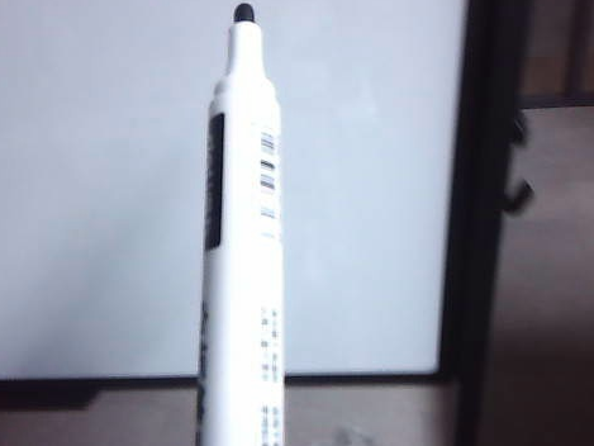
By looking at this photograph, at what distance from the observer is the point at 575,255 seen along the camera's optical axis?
6.021 feet

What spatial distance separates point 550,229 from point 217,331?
209.2 cm

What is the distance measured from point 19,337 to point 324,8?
381mm

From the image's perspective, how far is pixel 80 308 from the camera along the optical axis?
49.2 centimetres

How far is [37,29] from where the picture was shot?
38.3 cm

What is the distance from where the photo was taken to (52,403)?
53.2 centimetres

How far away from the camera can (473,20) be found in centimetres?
36.1

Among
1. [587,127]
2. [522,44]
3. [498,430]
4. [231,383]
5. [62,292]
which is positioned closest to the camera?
[231,383]

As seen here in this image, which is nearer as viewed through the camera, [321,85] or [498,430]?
[321,85]

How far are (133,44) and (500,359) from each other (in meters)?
1.34

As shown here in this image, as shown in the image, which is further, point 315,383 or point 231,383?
point 315,383

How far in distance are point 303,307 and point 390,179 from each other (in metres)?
0.13

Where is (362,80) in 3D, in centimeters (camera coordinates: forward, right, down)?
(38.7, 4.4, -9.4)

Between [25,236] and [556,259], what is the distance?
1723mm

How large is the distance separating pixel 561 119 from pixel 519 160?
576 millimetres

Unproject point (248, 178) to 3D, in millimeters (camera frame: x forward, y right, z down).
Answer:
(108, -9, -8)

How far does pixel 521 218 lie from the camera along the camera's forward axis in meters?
2.07

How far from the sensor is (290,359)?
507 millimetres

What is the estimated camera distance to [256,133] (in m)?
0.11

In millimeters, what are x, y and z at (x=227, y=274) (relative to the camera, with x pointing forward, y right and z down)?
(100, -12, 9)

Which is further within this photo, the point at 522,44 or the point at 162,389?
the point at 162,389

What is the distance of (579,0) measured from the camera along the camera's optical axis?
2827 mm

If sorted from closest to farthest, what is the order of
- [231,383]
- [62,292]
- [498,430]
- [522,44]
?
[231,383] → [522,44] → [62,292] → [498,430]
